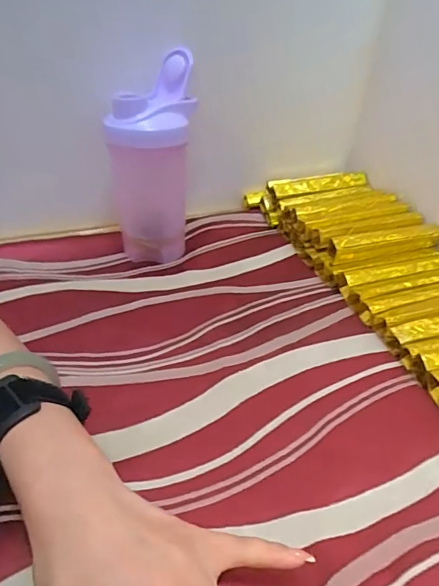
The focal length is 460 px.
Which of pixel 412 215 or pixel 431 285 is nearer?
pixel 431 285

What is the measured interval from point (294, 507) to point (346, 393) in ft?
0.363

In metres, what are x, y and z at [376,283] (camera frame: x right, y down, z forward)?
(0.155, -0.010, 0.454)

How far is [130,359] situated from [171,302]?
0.287 ft

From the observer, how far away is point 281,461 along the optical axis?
31.1cm

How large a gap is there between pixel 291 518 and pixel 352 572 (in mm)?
43

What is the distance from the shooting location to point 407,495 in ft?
0.954

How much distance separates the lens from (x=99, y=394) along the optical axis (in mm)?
358

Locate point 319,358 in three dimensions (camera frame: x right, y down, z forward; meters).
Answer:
(0.086, 0.056, 0.396)

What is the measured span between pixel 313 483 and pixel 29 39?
339mm

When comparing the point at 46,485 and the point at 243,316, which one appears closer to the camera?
the point at 46,485

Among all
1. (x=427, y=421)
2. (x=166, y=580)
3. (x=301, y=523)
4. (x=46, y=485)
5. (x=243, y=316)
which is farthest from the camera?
(x=243, y=316)

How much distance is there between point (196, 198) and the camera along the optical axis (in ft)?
1.860

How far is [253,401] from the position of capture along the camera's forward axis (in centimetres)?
35.4

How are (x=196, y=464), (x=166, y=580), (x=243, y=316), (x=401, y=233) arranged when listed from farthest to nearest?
(x=401, y=233)
(x=243, y=316)
(x=196, y=464)
(x=166, y=580)

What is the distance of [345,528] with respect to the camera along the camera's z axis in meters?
0.274

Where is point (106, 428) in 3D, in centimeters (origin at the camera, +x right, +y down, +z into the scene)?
(-8.1, 9.7, 33.0)

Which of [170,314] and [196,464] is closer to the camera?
[196,464]

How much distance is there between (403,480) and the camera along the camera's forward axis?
0.982 feet

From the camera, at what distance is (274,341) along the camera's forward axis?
410mm

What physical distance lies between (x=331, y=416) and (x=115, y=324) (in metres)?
0.209

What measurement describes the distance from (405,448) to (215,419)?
135 mm

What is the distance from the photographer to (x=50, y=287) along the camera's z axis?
477mm
